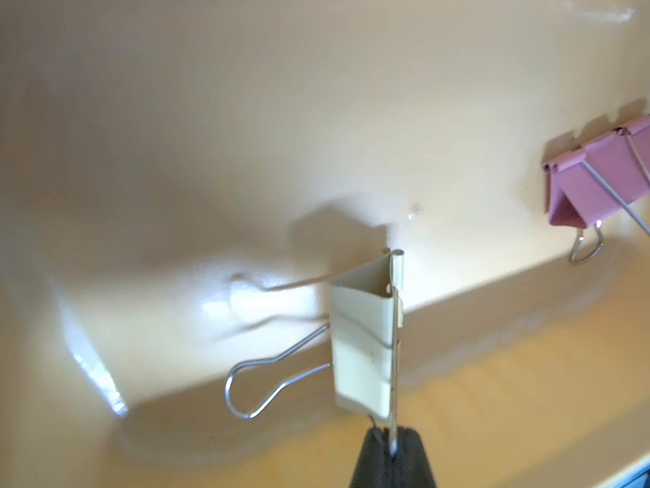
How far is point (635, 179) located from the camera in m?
0.12

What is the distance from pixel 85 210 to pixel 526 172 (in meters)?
0.13

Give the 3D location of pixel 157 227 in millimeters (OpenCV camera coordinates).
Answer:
(-42, -4, 105)

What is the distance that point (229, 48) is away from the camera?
9.0 cm

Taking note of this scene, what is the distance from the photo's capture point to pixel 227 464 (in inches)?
5.16

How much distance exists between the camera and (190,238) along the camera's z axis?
0.357ft

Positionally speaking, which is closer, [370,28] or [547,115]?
[370,28]

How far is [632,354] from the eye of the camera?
0.13 m

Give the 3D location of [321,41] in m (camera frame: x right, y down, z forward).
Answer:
(0.000, -0.048, 0.092)

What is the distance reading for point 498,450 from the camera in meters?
0.12

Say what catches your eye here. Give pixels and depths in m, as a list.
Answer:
- pink clip [614,173]: 0.118 m
- pale yellow clip [363,346]: 0.109 m

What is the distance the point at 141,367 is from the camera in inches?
4.70

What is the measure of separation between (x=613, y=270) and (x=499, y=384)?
3.21 inches

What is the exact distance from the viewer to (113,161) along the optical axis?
97mm

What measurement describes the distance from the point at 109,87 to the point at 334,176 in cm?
5.5

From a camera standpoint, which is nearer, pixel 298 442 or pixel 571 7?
pixel 571 7

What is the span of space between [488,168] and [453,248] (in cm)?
3.0
